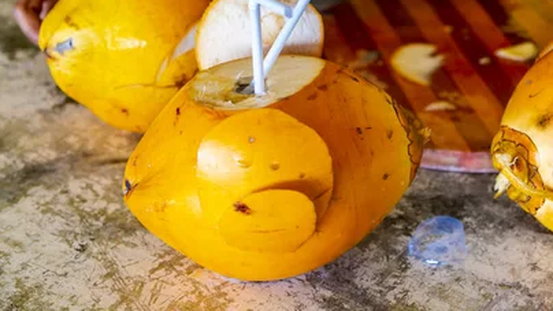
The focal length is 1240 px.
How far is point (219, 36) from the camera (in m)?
0.810
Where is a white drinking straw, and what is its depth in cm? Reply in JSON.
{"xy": [304, 2], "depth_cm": 73.6}
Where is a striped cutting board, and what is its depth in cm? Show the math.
Location: (460, 48)
Endpoints: (326, 18), (518, 81)
Size in the image = √((518 - 326)² + (81 - 18)²) = 202 px
True size ≈ 18.0 cm
Distance = focal length × true size / size in the image = 1240 × 18.0 / 202 = 110.5 cm
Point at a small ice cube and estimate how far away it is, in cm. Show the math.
Location: (438, 241)
Endpoints: (408, 247), (464, 236)
Size in the image = √((464 - 408)² + (247 - 236)²) = 57 px
True size ≈ 3.8 cm
Distance = focal length × true size / size in the image = 1240 × 3.8 / 57 = 82.7 cm
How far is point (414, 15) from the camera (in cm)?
116.3
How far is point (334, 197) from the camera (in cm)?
72.7
